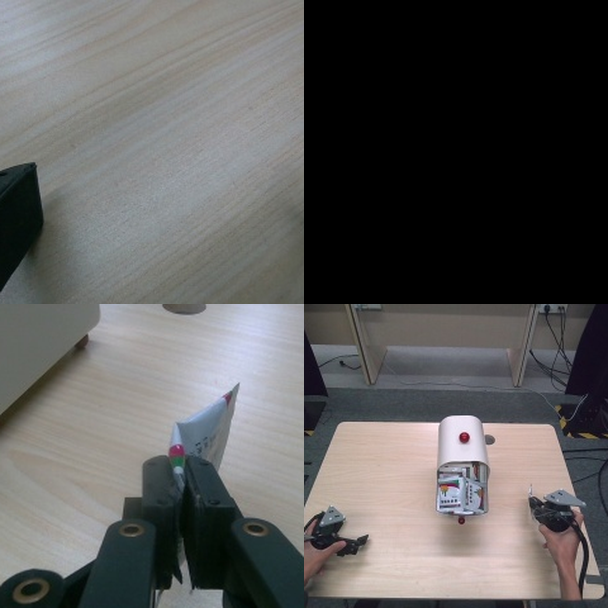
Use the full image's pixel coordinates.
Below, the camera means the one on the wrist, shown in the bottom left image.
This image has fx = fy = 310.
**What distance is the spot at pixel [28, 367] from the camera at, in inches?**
roughly 7.8 in

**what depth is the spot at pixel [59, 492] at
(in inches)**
roughly 6.8 in

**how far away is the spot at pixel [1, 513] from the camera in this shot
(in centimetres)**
roughly 16.3 cm

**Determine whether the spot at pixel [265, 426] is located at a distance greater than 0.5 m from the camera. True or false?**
false

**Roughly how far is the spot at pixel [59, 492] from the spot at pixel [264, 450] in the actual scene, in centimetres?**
roughly 13.2 cm

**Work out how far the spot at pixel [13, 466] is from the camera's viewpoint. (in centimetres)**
roughly 18.4 cm

